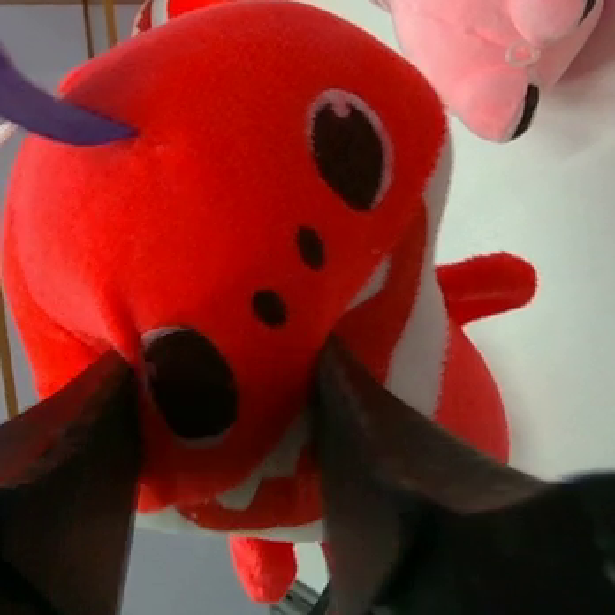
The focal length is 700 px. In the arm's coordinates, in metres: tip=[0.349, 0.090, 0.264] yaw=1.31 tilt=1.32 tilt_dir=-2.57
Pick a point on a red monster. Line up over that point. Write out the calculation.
Red monster: pixel (228, 188)
Where the gripper would land: (230, 346)
Gap right in the picture ≈ 0.024 m
Gap up in the picture ≈ 0.035 m
Picture right, in the arm's axes = (cos(yaw), sin(yaw)) = (cos(1.31), sin(1.31)) = (0.258, 0.966)
Picture up, in the arm's axes = (-sin(yaw), cos(yaw)) = (-0.966, 0.258)
Move = gap right × picture right + gap up × picture up = 0.024 × (0.258, 0.966) + 0.035 × (-0.966, 0.258) = (-0.028, 0.032) m
New position = tip + move = (0.349, 0.090) + (-0.028, 0.032) = (0.321, 0.122) m
Length of the move = √((-0.028)² + 0.032²) = 0.043 m
Already lined up (within 0.02 m)? 0.043 ≥ 0.02, so no
